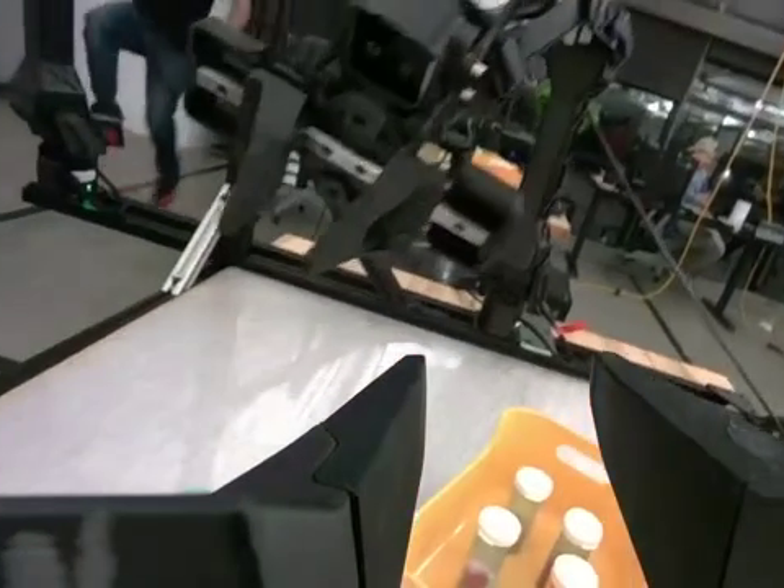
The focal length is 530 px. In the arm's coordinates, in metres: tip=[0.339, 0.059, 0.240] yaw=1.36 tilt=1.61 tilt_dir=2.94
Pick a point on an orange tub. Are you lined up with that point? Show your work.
Orange tub: pixel (513, 441)
Where the gripper would land if lowered straight down: below the image
Offset right in the image ≈ 0.082 m
Offset up in the image ≈ 0.266 m
Image right, in the arm's axes = (cos(yaw), sin(yaw)) = (cos(1.36), sin(1.36)) = (0.209, 0.978)
Image up, in the arm's axes = (-sin(yaw), cos(yaw)) = (-0.978, 0.209)
Move = offset right × image right + offset up × image up = 0.082 × (0.209, 0.978) + 0.266 × (-0.978, 0.209) = (-0.243, 0.136) m
New position = tip + move = (0.339, 0.059) + (-0.243, 0.136) = (0.096, 0.195) m
Distance to move = √((-0.243)² + 0.136²) = 0.278 m
Lined up (within 0.02 m)? 0.278 ≥ 0.02, so no
